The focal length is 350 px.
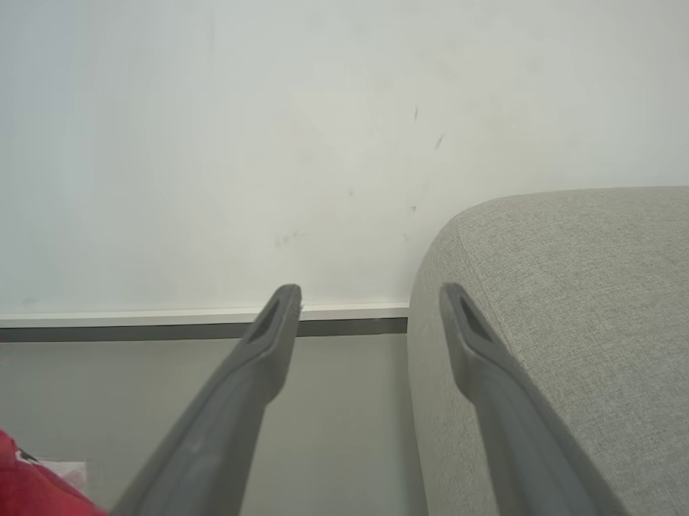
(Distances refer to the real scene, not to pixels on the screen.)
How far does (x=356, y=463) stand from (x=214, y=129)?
468mm

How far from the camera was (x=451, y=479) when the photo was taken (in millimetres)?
204

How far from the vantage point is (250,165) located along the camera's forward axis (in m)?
0.489

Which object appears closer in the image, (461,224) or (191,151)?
(461,224)

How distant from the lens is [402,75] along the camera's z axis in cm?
41.7

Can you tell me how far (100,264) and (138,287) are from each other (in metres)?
0.065

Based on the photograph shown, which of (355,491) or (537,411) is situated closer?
(537,411)

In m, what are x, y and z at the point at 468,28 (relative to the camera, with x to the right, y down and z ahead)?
(0.137, -0.254, 0.386)

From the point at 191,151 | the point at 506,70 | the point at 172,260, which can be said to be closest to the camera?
the point at 506,70

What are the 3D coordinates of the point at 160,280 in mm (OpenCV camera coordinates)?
(-296, 37, 600)

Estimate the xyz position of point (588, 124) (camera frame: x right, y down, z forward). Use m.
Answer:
(0.310, -0.172, 0.421)

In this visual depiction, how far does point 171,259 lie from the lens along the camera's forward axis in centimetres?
57.7

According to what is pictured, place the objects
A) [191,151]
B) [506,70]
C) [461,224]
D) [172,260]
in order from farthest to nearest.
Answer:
[172,260]
[191,151]
[506,70]
[461,224]

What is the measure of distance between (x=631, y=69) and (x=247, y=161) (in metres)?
0.485

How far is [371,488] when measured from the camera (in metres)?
0.417

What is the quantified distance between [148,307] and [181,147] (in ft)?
0.977

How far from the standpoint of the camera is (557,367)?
0.560ft

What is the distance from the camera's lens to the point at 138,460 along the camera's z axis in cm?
47.8

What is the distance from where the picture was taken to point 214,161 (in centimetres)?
49.1

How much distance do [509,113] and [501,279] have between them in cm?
28.5

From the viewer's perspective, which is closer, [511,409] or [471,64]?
[511,409]

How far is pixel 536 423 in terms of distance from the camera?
0.061 m

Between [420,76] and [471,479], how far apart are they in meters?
0.411
